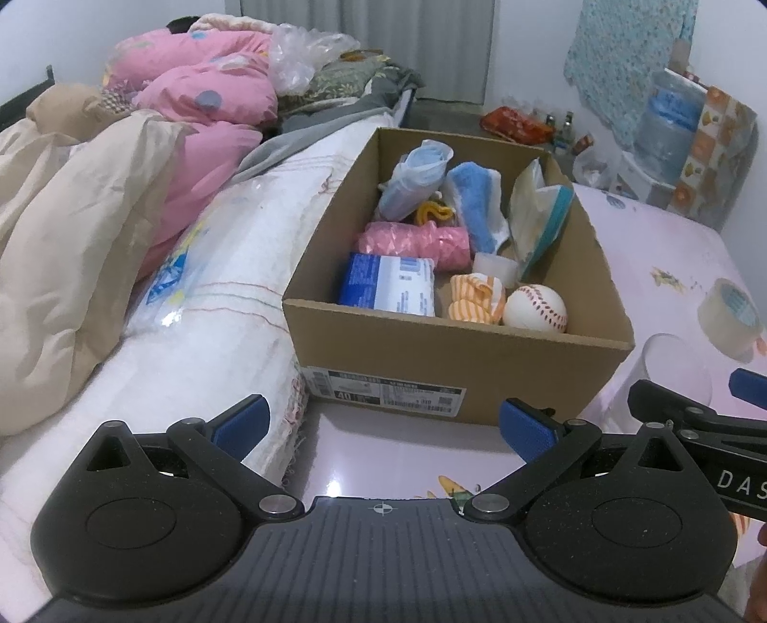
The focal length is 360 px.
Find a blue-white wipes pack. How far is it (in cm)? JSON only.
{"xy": [387, 284], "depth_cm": 28.3}
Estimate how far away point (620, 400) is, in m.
0.24
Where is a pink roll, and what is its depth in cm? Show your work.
Position in the image: (413, 241)
Edges: (363, 232), (471, 253)
Span in the image = sqrt((471 - 363)**2 + (253 - 232)**2) = 110 px
Actual span ~ 11.0 cm
Distance from the camera = focal length * actual span / span in the image = 360 * 11.0 / 110 = 36.0 cm
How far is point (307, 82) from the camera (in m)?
0.63
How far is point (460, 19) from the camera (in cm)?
197.7
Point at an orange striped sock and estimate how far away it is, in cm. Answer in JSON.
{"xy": [476, 298], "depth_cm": 30.2}
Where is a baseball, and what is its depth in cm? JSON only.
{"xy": [536, 308], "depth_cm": 27.1}
